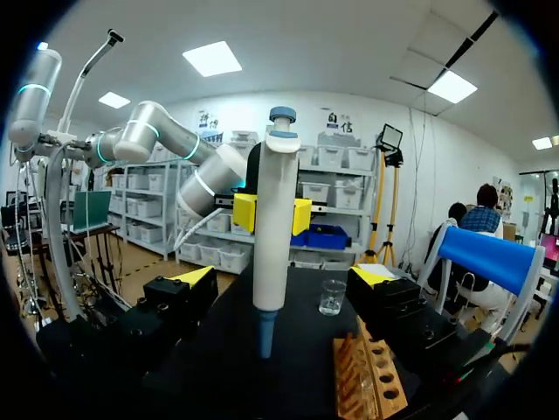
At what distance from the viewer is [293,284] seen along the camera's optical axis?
0.590 meters

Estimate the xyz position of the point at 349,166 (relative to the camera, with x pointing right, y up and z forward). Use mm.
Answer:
(699, 406, 1829)

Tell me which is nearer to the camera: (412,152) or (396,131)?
(396,131)

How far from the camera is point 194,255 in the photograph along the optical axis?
2.057m

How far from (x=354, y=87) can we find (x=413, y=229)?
2187 millimetres

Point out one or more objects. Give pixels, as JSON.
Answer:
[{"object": "small glass beaker", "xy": [332, 298]}]

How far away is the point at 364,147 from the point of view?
2.257 metres

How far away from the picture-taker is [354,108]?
7.380ft

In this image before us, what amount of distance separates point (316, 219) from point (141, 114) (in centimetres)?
224.8

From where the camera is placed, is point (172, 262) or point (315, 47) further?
point (172, 262)

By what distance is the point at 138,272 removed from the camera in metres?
1.623

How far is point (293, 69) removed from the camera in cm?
187.6

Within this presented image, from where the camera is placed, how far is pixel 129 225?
2.375 m

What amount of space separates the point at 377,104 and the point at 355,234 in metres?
1.935

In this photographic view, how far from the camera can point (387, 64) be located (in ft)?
4.509

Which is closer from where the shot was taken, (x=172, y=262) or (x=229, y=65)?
(x=229, y=65)

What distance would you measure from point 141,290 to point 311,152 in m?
2.357

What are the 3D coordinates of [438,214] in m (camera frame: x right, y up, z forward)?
(2.387, -0.147, 2.105)
